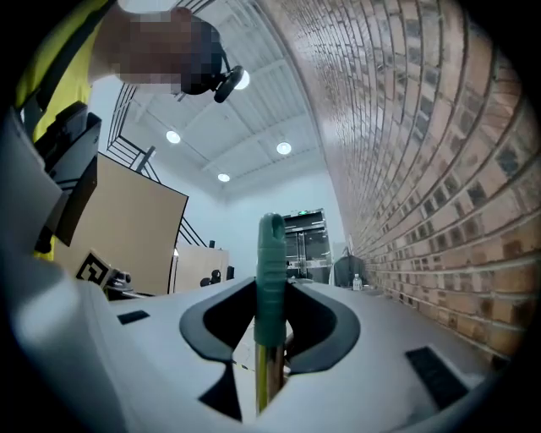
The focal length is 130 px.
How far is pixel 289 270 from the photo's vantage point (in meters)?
4.220

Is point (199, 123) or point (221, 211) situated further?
point (221, 211)

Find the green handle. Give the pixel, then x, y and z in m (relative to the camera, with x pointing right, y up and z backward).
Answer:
(270, 263), at (-0.001, -0.035, -0.088)

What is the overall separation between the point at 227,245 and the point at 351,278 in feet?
17.150

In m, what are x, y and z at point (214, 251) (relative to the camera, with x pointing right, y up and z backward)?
(-1.719, -1.091, -3.530)

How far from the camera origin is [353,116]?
2.116 feet

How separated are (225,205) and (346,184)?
6.043m

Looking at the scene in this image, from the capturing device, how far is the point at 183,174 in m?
4.734

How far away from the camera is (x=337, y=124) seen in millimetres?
1126

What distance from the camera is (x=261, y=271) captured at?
0.087 meters

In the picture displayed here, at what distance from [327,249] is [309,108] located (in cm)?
441.3

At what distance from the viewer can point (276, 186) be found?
17.641ft

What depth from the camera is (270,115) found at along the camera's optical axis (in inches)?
147.16

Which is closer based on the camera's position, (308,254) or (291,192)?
(308,254)

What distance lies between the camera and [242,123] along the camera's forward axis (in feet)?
13.005

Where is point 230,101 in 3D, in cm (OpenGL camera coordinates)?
(-134.6, 366.6, -320.6)

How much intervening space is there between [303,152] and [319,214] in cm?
286.1

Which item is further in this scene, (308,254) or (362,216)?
(308,254)
